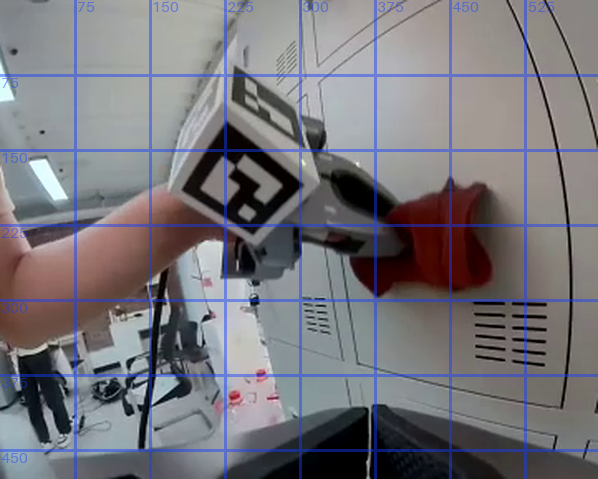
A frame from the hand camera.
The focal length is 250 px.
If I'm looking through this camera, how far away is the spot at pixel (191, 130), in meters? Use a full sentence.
The spot at pixel (191, 130) lies at roughly 0.149 m from the camera.
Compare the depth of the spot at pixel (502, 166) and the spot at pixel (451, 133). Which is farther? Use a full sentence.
Between the spot at pixel (451, 133) and the spot at pixel (502, 166), the one that lies farther from the camera is the spot at pixel (451, 133).
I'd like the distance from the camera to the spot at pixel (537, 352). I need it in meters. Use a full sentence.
From the viewpoint of this photo, the spot at pixel (537, 352) is 0.132 m away.
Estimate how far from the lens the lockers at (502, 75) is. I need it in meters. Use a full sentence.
The lockers at (502, 75) have a depth from the camera of 0.152 m.
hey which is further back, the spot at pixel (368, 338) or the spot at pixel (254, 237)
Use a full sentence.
Measured from the camera, the farther of the spot at pixel (368, 338) and the spot at pixel (254, 237) is the spot at pixel (368, 338).
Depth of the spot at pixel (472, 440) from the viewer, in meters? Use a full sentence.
Judging by eye, the spot at pixel (472, 440) is 0.053 m from the camera.
